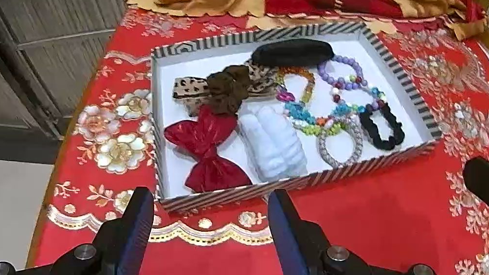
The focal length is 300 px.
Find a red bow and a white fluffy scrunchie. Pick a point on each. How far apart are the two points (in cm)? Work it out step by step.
Red bow: at (203, 135), depth ≈ 32.1 cm
White fluffy scrunchie: at (271, 139), depth ≈ 29.7 cm
Gap across the image ≈ 6.8 cm
Depth gap = 32.1 - 29.7 = 2.4 cm
Total distance = sqrt(gap across the image^2 + depth gap^2) = sqrt(6.8^2 + 2.4^2) = 7.2 cm
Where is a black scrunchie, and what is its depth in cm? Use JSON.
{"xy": [365, 118], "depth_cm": 32.9}
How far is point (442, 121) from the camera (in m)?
0.325
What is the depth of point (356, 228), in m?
0.265
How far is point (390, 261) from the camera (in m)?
0.236
